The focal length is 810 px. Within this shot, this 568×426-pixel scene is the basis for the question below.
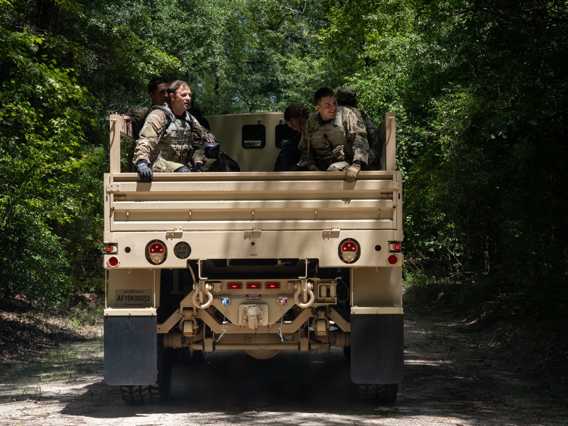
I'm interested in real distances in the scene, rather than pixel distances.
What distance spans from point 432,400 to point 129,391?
9.17 ft

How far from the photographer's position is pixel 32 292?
12.3 metres

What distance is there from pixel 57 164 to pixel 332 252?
737cm

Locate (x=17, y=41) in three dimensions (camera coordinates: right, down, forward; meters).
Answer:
(-3.64, -2.35, 10.99)

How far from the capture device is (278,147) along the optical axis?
992cm

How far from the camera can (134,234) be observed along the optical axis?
6.58 m

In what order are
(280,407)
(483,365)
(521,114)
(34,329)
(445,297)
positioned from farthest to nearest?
(445,297)
(34,329)
(483,365)
(521,114)
(280,407)

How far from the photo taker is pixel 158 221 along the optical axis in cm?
660

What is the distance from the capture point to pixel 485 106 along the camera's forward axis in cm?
1292

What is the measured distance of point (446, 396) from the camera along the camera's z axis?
781 cm

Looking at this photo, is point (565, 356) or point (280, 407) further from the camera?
point (565, 356)

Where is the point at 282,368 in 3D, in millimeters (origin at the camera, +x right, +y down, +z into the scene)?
(-24, 1913, 9899)

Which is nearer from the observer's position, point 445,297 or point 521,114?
point 521,114

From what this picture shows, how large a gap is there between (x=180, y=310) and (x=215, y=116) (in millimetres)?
3660

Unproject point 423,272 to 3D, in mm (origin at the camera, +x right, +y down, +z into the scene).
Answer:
(3846, 1633, 22214)

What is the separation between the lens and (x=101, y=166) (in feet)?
55.8

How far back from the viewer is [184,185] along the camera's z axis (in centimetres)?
653

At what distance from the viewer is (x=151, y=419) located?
665cm

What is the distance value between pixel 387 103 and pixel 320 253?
15451 millimetres

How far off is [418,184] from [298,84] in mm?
19083

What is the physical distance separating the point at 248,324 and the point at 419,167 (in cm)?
1094

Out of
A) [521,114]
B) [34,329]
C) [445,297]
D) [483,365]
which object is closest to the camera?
[521,114]

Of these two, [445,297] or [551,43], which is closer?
[551,43]
